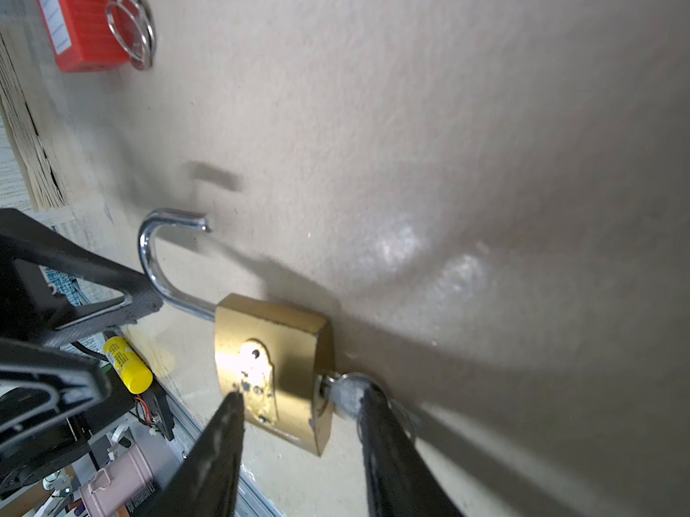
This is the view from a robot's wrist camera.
To reach the red box at <79, 10>, does the key at <347, 391> need to go left or right, judging by the image? Left
The red box at <79, 10> is the destination. Which way should the brass padlock at <272, 345> be pushed: left or right? Left
Image-space vertical direction needed to move the red box at <79, 10> onto the key at <347, 391>: up or down? Down
From the red box at <79, 10>, which vertical direction in the image leads to the brass padlock at <272, 345>? Say up or down. Down
